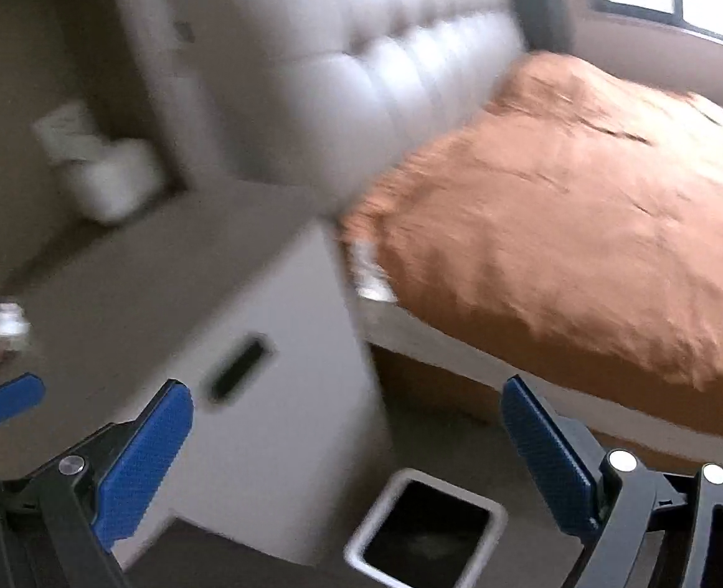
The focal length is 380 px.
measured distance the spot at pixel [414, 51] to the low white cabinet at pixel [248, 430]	92.4 cm
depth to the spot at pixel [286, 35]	54.8 cm
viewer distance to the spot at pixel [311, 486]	53.6 cm
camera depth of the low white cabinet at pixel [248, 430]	38.5 cm
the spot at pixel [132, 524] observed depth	6.5 cm
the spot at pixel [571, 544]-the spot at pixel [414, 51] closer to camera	The spot at pixel [571, 544]
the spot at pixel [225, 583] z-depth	71.7 cm
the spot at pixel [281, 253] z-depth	33.7 cm
